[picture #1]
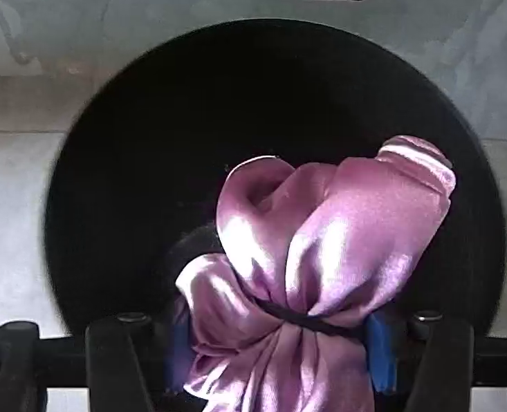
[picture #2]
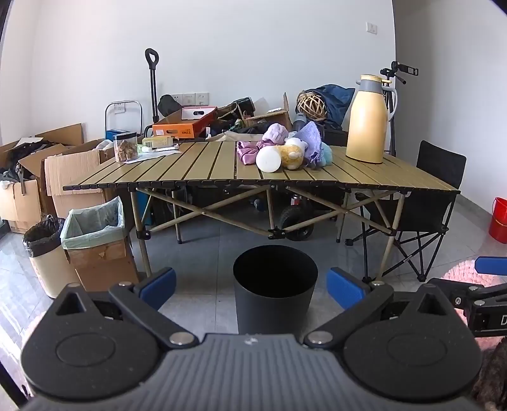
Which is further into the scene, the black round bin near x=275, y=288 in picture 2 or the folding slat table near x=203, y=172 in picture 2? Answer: the black round bin
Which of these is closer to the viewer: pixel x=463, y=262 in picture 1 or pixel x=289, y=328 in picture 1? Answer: pixel x=289, y=328 in picture 1
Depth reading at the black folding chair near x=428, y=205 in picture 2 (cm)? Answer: 81.8cm
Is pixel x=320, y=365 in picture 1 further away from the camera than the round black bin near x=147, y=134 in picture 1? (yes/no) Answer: no
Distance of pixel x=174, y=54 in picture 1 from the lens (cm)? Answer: 25.6cm
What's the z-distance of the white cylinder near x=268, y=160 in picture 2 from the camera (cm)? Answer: 54.2cm
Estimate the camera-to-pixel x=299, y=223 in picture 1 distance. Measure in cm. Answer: 13.1cm
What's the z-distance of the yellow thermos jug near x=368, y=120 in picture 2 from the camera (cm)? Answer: 68.0cm
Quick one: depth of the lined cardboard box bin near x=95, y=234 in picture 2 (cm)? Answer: 57.2cm
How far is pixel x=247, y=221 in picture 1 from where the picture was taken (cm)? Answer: 13.0cm
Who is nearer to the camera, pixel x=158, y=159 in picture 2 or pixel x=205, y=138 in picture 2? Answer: pixel x=158, y=159 in picture 2
